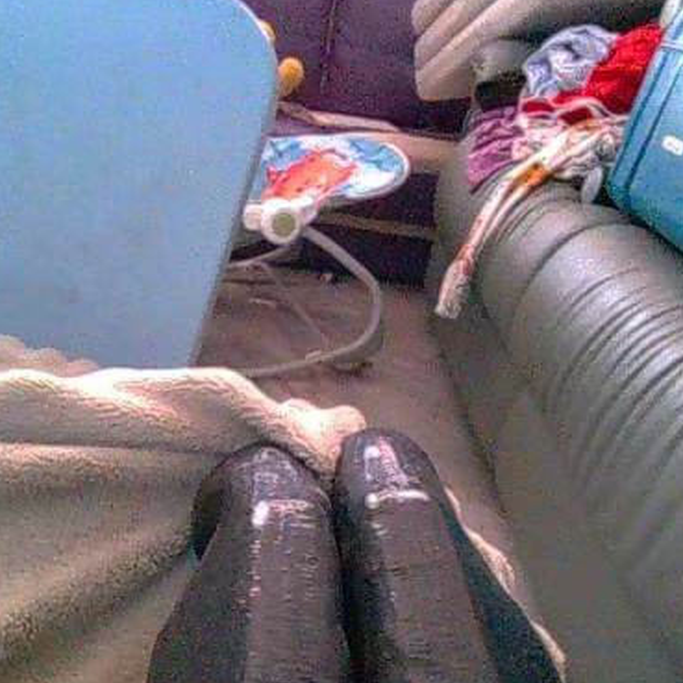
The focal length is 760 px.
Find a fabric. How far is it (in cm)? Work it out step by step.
Position in the image: (571, 52)
Edge pixels: (532, 95), (599, 28)
Size in the image = sqrt((599 - 532)^2 + (95 - 28)^2) = 95 px
Real size ≈ 14.7 cm
Depth = focal length * real size / size in the image = 760 * 14.7 / 95 = 117.6 cm
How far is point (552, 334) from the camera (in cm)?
83.8
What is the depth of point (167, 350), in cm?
34.1
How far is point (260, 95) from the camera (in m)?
0.301
